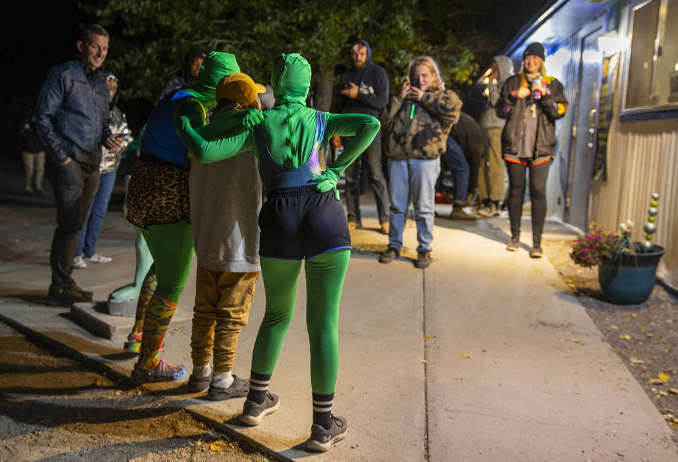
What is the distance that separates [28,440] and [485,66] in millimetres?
17567

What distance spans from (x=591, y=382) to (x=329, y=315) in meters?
1.94

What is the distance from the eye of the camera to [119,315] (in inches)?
183

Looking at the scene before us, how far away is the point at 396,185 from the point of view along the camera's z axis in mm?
6598

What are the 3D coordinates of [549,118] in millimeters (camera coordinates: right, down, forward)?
(2305, -1228, 6945)

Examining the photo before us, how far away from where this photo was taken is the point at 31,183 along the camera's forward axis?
44.5 ft

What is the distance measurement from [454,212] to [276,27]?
6.75 meters

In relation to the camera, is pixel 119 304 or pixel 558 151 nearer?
pixel 119 304

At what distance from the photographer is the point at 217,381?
3.54 metres

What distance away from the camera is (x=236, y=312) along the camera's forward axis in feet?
11.1

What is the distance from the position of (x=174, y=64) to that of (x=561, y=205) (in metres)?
9.99

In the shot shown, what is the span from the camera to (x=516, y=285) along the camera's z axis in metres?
6.04

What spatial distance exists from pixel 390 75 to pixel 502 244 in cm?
1159

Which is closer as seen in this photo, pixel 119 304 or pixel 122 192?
pixel 119 304

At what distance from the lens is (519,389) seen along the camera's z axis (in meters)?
3.78

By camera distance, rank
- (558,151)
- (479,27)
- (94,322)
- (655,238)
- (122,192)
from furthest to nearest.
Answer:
(479,27), (122,192), (558,151), (655,238), (94,322)

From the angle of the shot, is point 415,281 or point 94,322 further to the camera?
point 415,281

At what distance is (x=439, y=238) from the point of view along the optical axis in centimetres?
822

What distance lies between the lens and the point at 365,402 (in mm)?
3574

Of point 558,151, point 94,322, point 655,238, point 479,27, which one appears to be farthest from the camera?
point 479,27

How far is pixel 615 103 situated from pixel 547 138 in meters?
1.69

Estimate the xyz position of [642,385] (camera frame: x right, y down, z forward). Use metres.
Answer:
(1.93, 0.98, 4.05)

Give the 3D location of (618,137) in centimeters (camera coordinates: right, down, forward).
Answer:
(345, -116, 786)
